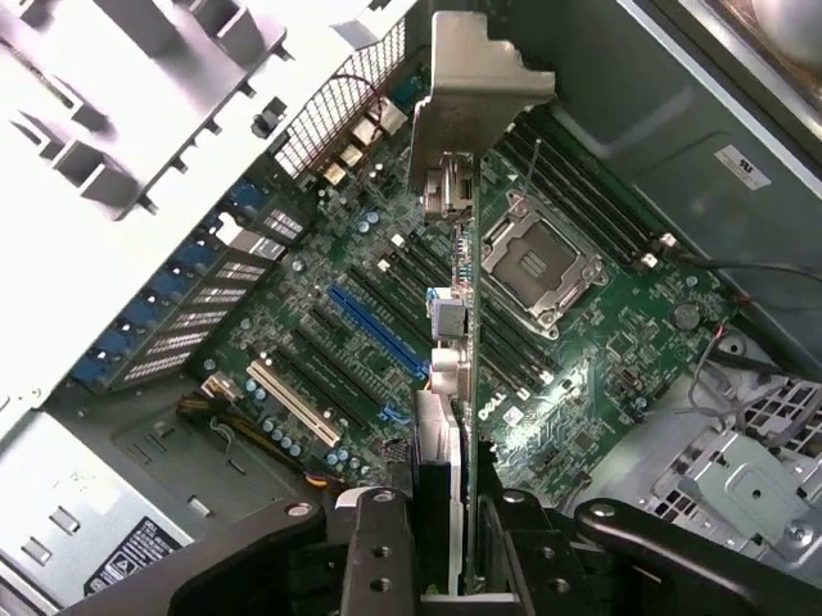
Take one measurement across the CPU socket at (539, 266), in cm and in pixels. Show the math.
True span ≈ 8.3 cm
Opposite edges: (493, 226), (576, 299)
Apparent span = sqrt((576 - 493)^2 + (299 - 226)^2) = 111 px
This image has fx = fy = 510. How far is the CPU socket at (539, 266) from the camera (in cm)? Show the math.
Depth = focal length * true span / apparent span = 510 * 8.3 / 111 = 38.1 cm
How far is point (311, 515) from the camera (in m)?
0.10
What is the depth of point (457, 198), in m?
0.13
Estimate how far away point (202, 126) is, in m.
0.39
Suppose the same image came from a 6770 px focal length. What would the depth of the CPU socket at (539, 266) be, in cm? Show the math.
Depth = focal length * true span / apparent span = 6770 * 8.3 / 111 = 506.2 cm
